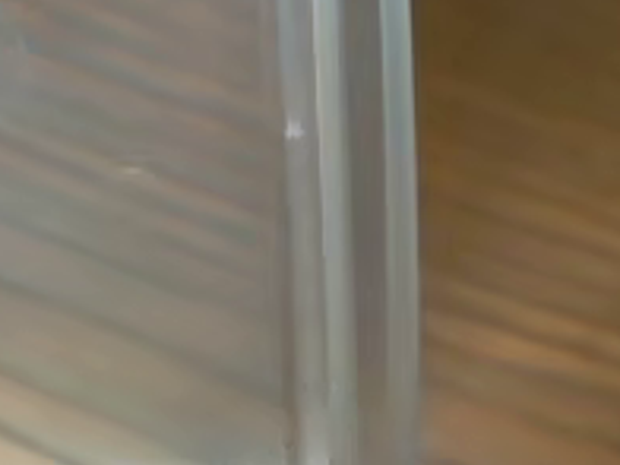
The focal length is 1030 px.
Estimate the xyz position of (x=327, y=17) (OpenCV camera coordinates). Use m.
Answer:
(0.003, -0.040, 0.189)

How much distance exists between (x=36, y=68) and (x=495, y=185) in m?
0.090

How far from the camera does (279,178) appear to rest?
197 millimetres

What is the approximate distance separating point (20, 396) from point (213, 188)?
0.056 meters

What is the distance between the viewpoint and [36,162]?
0.196 metres

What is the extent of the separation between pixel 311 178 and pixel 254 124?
0.015 metres

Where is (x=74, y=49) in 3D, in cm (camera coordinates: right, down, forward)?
(-4.4, -3.4, 19.3)

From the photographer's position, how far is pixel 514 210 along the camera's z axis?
0.199 meters

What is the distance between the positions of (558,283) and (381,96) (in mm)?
51

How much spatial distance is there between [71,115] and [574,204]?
0.098 metres

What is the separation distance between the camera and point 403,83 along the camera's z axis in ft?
0.637

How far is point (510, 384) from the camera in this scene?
20.5 centimetres

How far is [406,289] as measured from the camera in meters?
0.205

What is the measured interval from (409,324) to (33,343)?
73mm

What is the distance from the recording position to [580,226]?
20.0cm

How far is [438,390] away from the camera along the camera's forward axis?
0.205 meters

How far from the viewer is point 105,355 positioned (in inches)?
7.95

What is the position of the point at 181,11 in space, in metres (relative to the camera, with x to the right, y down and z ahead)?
(-0.024, -0.041, 0.192)
